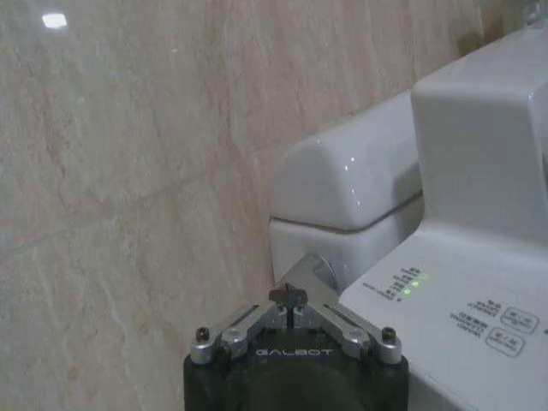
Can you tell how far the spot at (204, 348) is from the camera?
11.8 cm
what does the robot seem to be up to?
it seems to be reaching for the metal flush lever on a toilet tank.
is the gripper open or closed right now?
it looks closed
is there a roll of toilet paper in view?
no, there's no toilet paper roll to be seen.
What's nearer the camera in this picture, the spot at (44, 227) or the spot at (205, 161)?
the spot at (44, 227)
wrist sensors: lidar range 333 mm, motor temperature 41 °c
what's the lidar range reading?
the lidar range reads 333 mm.
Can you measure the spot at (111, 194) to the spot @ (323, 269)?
21.9 cm
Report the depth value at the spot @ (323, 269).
26.1 cm
